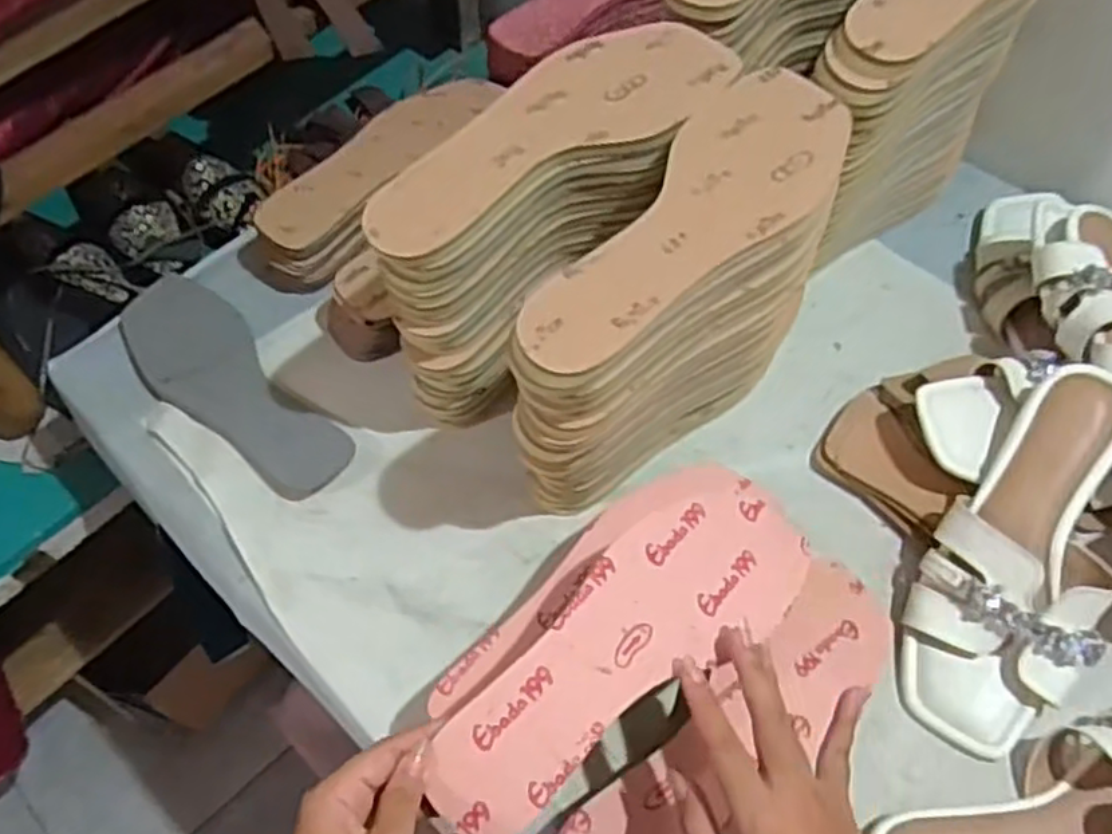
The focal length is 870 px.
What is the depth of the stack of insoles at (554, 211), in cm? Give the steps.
Endpoints: (714, 39), (423, 403)
Physical span ≈ 29.8 cm
Span in pixels = √((714 - 423)² + (403 - 39)²) = 466 px
Distance from the camera = focal length · physical span / span in pixels = 870 · 29.8 / 466 = 55.6 cm
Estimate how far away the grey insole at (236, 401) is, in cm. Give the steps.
Endpoints: (141, 292), (318, 491)
Physical span ≈ 19.5 cm
Span in pixels = √((318 - 141)² + (491 - 292)²) = 266 px
Distance from the camera = focal length · physical span / span in pixels = 870 · 19.5 / 266 = 63.8 cm
